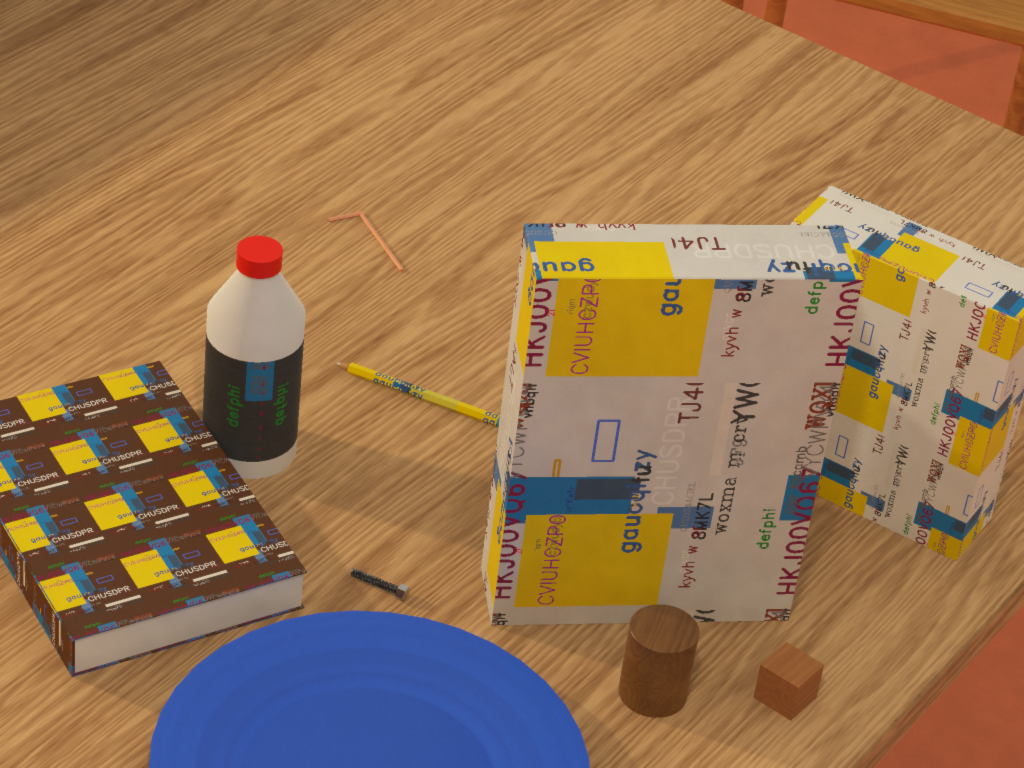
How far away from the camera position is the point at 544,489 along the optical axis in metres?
1.765

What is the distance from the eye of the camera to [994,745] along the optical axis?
3.139 meters

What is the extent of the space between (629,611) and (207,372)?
12.73 inches

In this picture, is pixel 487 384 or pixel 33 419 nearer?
pixel 33 419

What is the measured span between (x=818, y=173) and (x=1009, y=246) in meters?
0.166

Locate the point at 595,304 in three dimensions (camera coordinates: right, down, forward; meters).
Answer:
(0.049, -0.047, 1.678)

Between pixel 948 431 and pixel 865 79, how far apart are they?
0.604 metres

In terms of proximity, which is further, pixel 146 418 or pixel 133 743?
pixel 146 418

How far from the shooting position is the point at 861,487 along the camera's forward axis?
194.3 cm

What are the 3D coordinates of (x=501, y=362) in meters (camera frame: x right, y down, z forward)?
(-0.008, -0.016, 2.052)

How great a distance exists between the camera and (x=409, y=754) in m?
1.731

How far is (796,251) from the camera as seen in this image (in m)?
1.707

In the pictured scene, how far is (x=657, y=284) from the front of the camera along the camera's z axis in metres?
1.675

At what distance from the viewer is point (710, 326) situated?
1.700 metres

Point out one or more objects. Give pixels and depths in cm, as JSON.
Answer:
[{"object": "bolt", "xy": [382, 584], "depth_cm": 184.5}, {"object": "hex key", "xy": [372, 230], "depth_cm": 215.9}]

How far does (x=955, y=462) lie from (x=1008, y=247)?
0.391 m

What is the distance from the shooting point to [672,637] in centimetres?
175.9

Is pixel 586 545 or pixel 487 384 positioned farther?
pixel 487 384
